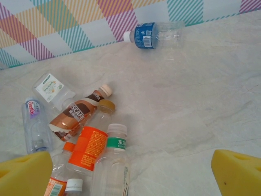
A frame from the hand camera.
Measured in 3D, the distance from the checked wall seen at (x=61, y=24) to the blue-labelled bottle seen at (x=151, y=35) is 289 millimetres.
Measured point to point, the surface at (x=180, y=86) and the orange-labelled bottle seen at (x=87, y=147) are 236 millimetres apart.
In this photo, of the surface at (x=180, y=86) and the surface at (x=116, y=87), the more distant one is the surface at (x=116, y=87).
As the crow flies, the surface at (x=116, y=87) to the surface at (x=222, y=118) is 251 millimetres.
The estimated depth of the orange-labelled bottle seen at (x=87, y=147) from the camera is 303 millimetres.
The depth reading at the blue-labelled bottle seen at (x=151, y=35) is 395 millimetres.
